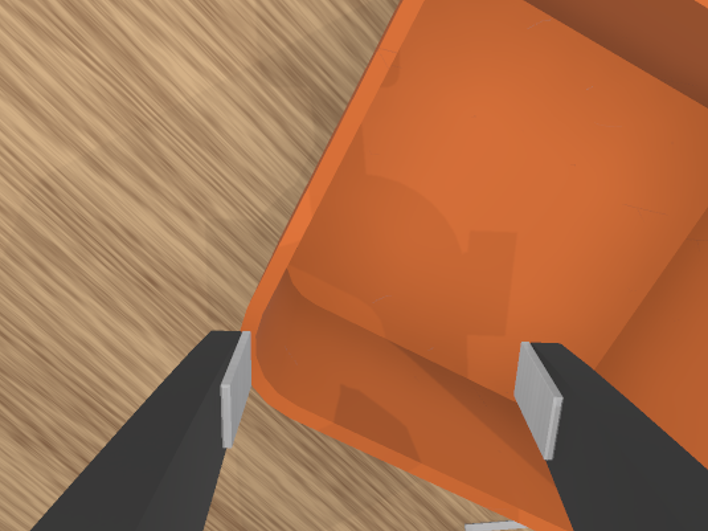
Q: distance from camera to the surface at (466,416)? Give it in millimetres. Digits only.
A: 198
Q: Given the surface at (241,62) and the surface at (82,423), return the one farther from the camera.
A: surface at (82,423)
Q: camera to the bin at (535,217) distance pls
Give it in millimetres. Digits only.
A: 212
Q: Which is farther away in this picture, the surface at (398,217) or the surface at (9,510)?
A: surface at (9,510)
